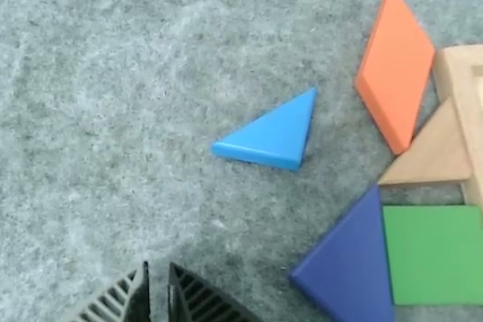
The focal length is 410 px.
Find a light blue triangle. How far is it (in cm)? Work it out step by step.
Position in the image: (272, 138)
Edge pixels: (262, 116), (292, 169)
Span in pixels = √((292 − 262)² + (169 − 116)²) = 61 px
True span ≈ 2.4 cm
Depth = focal length × true span / span in pixels = 410 × 2.4 / 61 = 16.1 cm
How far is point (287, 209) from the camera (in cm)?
16.0
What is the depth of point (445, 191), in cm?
15.9
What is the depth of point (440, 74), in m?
0.162
